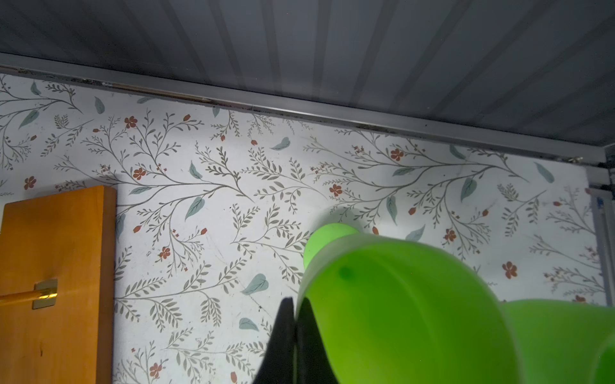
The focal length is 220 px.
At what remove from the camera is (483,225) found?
0.832ft

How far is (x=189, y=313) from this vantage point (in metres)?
0.244

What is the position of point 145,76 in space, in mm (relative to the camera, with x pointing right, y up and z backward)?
(-232, 160, -329)

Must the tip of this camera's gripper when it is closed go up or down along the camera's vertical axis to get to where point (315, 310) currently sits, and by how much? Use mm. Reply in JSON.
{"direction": "down", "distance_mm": 27}

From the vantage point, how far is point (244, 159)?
284 millimetres

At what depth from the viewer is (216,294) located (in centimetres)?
24.7

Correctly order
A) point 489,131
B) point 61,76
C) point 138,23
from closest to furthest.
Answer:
point 138,23, point 489,131, point 61,76

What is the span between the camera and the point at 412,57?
0.719ft

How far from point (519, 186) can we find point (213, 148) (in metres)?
0.388

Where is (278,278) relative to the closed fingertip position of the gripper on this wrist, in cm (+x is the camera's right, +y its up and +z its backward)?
(-2.4, -4.6, -15.4)

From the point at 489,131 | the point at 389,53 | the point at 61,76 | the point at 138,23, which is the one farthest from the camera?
the point at 61,76

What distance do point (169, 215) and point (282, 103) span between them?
202mm

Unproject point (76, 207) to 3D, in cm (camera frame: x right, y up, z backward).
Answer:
(-26.1, -2.1, -25.3)

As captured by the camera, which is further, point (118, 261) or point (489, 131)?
point (489, 131)

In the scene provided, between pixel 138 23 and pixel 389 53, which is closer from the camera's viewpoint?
pixel 389 53

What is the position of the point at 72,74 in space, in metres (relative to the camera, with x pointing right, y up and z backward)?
(-0.345, 0.163, -0.328)

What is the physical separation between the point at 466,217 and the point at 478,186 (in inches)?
1.64

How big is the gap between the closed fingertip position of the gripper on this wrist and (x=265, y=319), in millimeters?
171

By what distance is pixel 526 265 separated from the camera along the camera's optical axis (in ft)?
0.794

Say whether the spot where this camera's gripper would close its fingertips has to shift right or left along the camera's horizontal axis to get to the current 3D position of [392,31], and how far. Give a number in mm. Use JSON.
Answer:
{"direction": "right", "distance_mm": 87}

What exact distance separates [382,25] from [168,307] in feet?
1.152

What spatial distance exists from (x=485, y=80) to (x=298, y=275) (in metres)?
0.283

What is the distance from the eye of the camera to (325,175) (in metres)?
0.275

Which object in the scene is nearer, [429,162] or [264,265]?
[264,265]

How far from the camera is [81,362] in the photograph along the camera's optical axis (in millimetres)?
216

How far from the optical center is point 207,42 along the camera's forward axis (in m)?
0.251

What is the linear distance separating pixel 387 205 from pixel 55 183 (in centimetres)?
43.2
